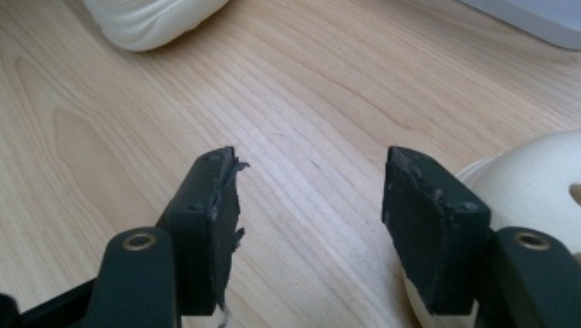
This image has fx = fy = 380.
How far does the surface at column 460, row 163 lie from the point of view of this shot? (in centimetres) Roughly is fine.

Approximately 18 cm.

Say the depth of the surface at column 472, row 52. (in centimetres) Roughly is fine.

Approximately 21 cm.

i need the depth for the surface at column 566, row 102
(in centimetres) Roughly is fine.

Approximately 19 cm.

